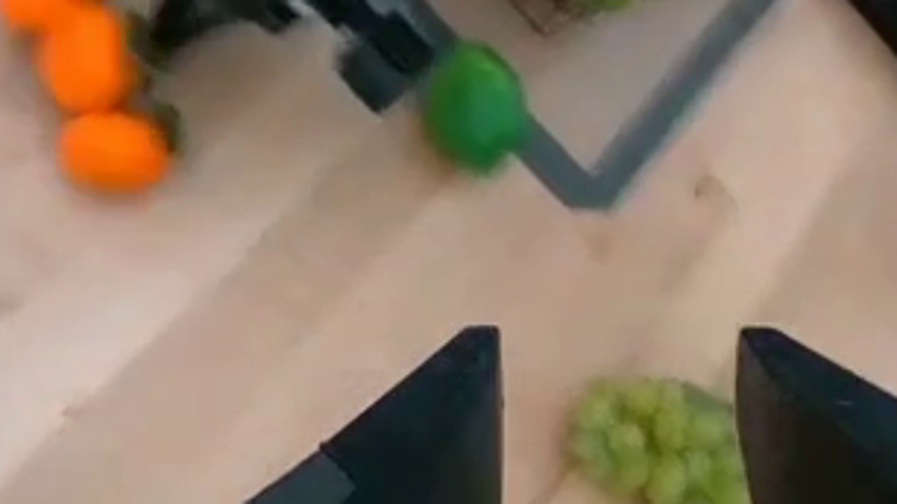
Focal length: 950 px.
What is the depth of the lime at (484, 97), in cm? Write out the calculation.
Physical size ≈ 5.1 cm
Edge pixels: (438, 144), (511, 71)
Apparent size = √((511 − 438)² + (144 − 71)²) = 103 px
Depth = focal length × physical size / apparent size = 950 × 5.1 / 103 = 47.0 cm
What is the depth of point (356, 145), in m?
0.477
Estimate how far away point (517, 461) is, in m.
0.477
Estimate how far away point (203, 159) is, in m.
0.440
